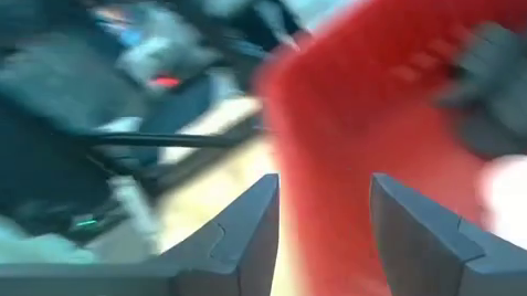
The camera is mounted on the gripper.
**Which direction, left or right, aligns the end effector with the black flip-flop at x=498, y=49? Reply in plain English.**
In this image, the black flip-flop at x=498, y=49 sits on the gripper's right.

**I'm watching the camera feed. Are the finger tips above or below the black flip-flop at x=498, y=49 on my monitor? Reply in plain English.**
In the 2D image, the finger tips are below the black flip-flop at x=498, y=49.

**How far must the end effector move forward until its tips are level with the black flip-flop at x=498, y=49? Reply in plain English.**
Looking down the gripper's axis, the fingertips are behind the black flip-flop at x=498, y=49 by 13.9 in.

